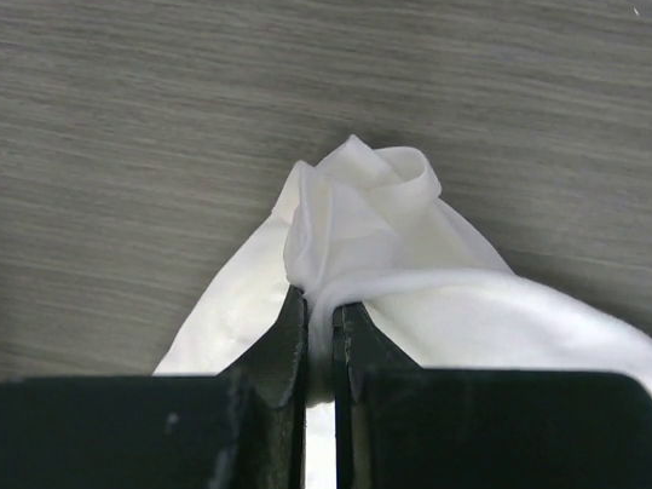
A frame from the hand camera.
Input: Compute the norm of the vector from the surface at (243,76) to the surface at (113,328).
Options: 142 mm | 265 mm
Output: 142 mm
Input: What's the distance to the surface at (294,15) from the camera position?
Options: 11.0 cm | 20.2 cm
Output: 20.2 cm
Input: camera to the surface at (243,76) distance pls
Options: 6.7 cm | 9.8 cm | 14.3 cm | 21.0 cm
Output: 21.0 cm
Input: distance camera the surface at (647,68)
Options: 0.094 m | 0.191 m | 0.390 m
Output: 0.191 m
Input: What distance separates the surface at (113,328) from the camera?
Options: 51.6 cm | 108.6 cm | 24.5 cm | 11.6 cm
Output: 24.5 cm
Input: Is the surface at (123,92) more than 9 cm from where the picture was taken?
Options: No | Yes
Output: Yes
